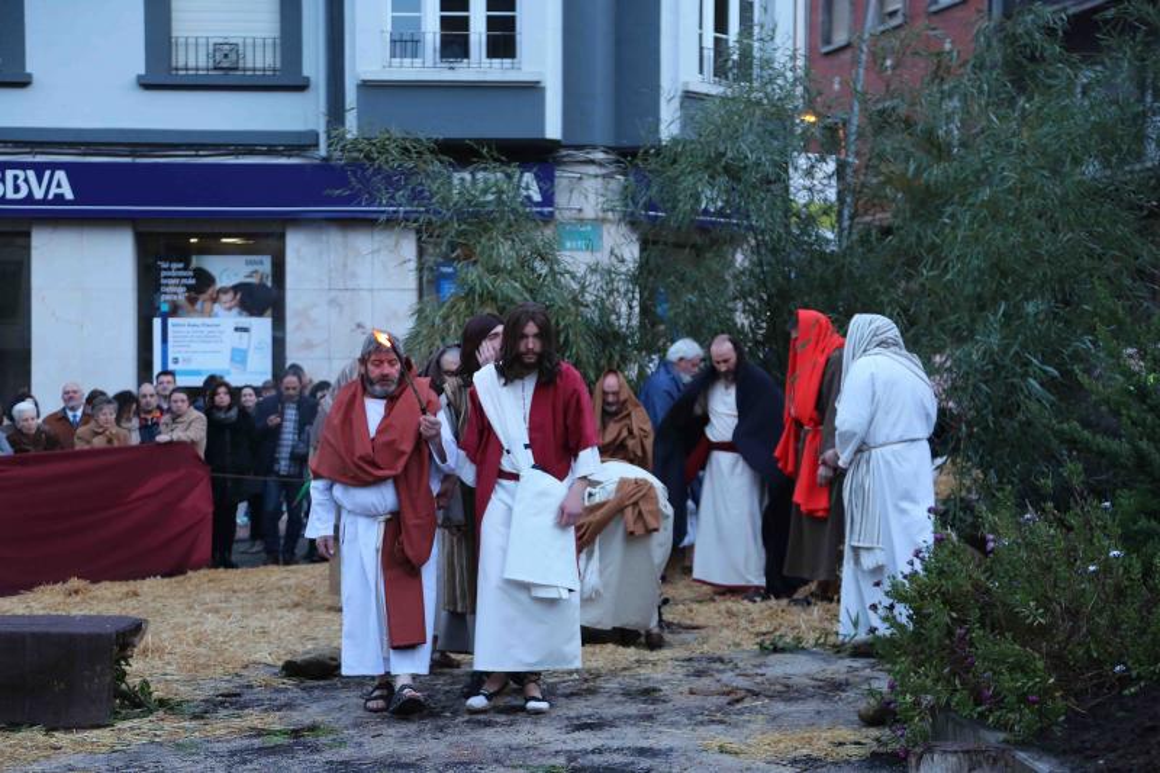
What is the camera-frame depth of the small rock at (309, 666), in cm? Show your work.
Opposite edges: (280, 667), (340, 663)
Actual size across the view ~ 32.8 cm
Size in pixels = sqrt((340 - 280)**2 + (667 - 663)**2) = 60 px
Focal length ~ 1900 px
Depth = focal length * actual size / size in pixels = 1900 * 32.8 / 60 = 1038.7 cm
